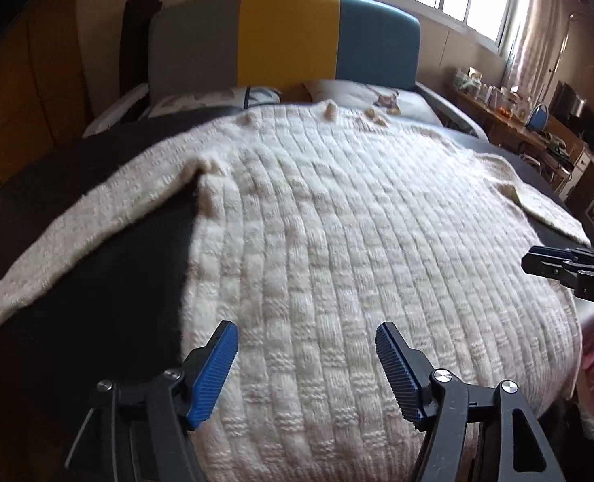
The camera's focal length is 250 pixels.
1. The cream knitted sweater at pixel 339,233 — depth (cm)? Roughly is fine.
20 cm.
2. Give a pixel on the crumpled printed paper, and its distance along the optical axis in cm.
I can't find the crumpled printed paper in this picture.
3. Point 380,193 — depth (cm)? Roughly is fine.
25 cm.
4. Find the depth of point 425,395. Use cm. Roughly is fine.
6 cm.
